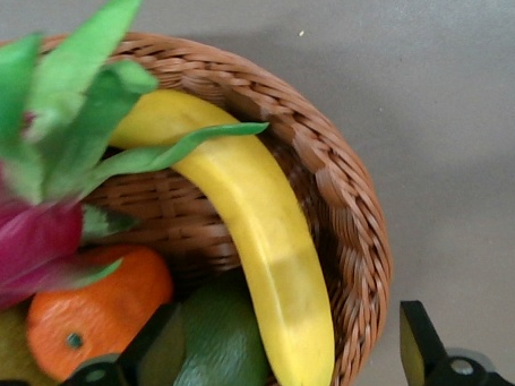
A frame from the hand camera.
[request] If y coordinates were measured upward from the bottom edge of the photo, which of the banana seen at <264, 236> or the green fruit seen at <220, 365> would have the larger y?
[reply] the banana
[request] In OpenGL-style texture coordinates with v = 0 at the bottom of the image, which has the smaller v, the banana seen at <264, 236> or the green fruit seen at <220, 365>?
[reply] the green fruit
